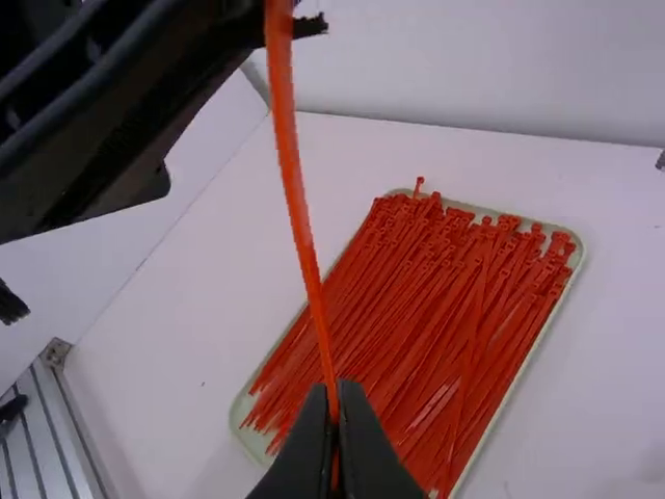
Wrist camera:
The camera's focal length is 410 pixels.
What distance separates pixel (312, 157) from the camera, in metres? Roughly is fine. 0.72
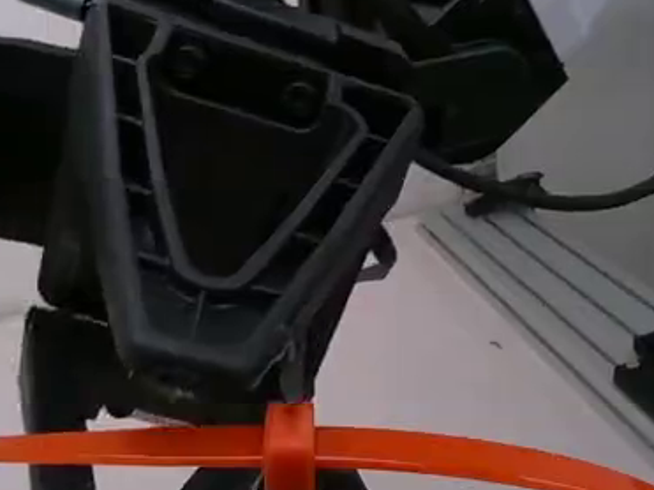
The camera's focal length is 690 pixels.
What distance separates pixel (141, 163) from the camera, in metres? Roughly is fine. 0.10
